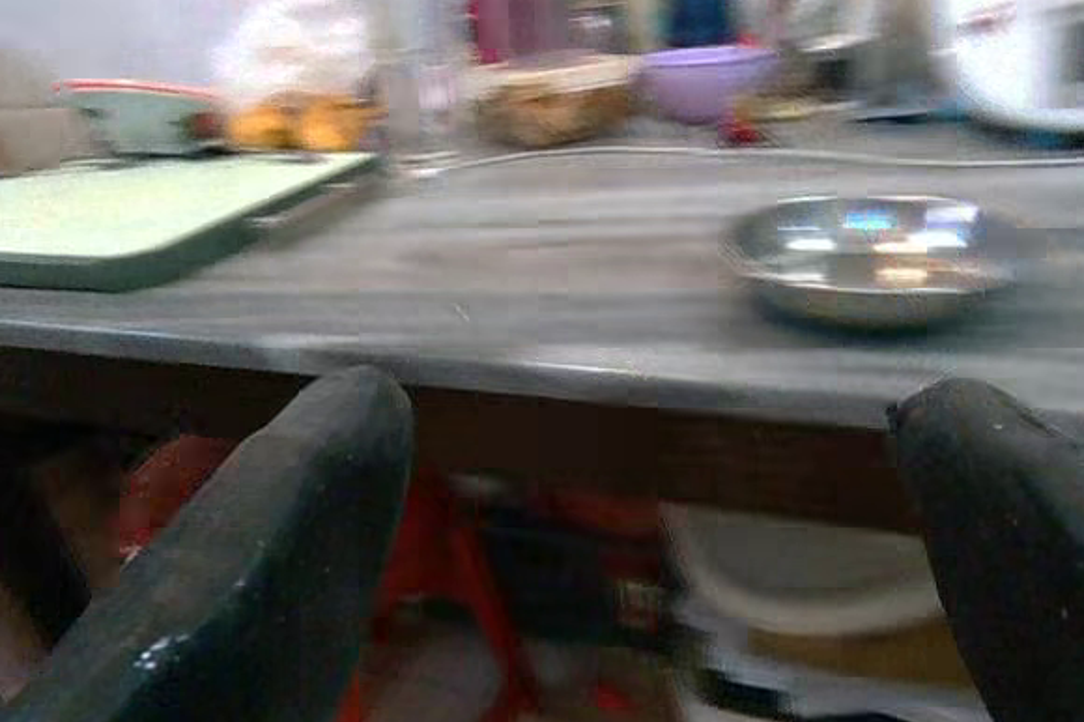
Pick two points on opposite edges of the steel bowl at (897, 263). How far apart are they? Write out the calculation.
Actual size ≈ 12.0 cm
Edges: (726, 263), (1013, 263)
Size in the image = 1013 - 726 = 287 px
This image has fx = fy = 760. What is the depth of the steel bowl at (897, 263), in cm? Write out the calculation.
Distance = focal length · actual size / size in the image = 760 · 12.0 / 287 = 31.8 cm
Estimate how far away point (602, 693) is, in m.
0.977
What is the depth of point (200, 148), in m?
0.718
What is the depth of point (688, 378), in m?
0.278
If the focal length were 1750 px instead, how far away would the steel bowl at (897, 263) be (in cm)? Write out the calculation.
Distance = focal length · actual size / size in the image = 1750 · 12.0 / 287 = 73.2 cm
